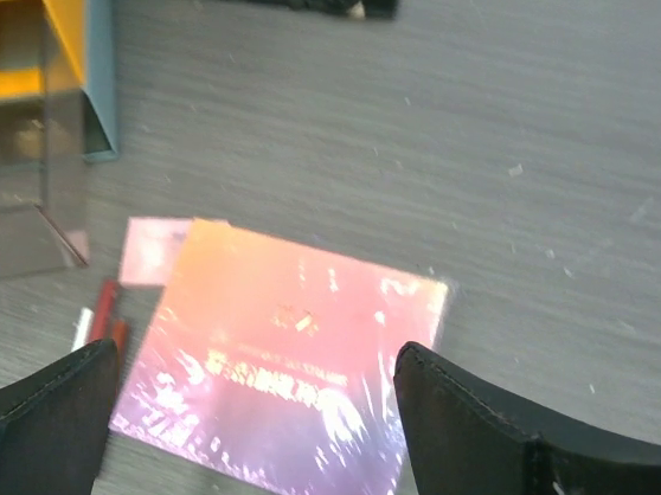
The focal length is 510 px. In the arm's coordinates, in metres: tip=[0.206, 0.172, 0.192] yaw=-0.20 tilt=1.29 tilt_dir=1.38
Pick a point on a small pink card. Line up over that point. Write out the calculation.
Small pink card: at (152, 249)
Where the gripper would land: (270, 434)
Gap right in the image ~ -0.082 m
Gap up in the image ~ 0.128 m
Image right, in the arm's axes = (cos(yaw), sin(yaw)) = (cos(-0.20), sin(-0.20)) = (0.980, -0.199)
Image up, in the arm's axes = (-sin(yaw), cos(yaw)) = (0.199, 0.980)
Move = gap right * image right + gap up * image up = -0.082 * (0.980, -0.199) + 0.128 * (0.199, 0.980) = (-0.055, 0.142) m
New position = tip + move = (0.206, 0.172) + (-0.055, 0.142) = (0.151, 0.314) m
Length of the move = sqrt((-0.055)**2 + 0.142**2) = 0.152 m
Already lined up (within 0.02 m)? 0.152 >= 0.02, so no
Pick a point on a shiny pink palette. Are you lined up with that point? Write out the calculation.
Shiny pink palette: at (288, 355)
Where the gripper would land: (270, 434)
Gap right in the image ~ 0.011 m
Gap up in the image ~ 0.045 m
Image right, in the arm's axes = (cos(yaw), sin(yaw)) = (cos(-0.20), sin(-0.20)) = (0.980, -0.199)
Image up, in the arm's axes = (-sin(yaw), cos(yaw)) = (0.199, 0.980)
Move = gap right * image right + gap up * image up = 0.011 * (0.980, -0.199) + 0.045 * (0.199, 0.980) = (0.020, 0.042) m
New position = tip + move = (0.206, 0.172) + (0.020, 0.042) = (0.226, 0.214) m
Length of the move = sqrt(0.020**2 + 0.042**2) = 0.047 m
Lined up (within 0.02 m)? 0.047 >= 0.02, so no
